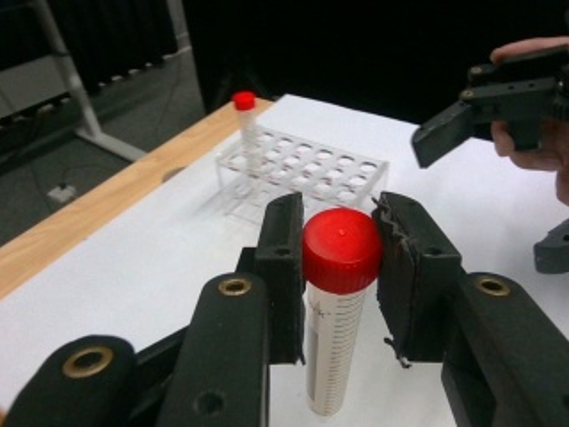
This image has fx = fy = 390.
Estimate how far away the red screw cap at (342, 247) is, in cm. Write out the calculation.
Physical size ≈ 2.0 cm
Endpoints: (342, 209), (342, 294)
Apparent size = 294 - 209 = 85 px
Depth = focal length · physical size / apparent size = 390 · 2.0 / 85 = 9.2 cm
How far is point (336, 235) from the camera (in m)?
0.09
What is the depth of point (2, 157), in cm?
167.7
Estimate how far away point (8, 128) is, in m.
1.86
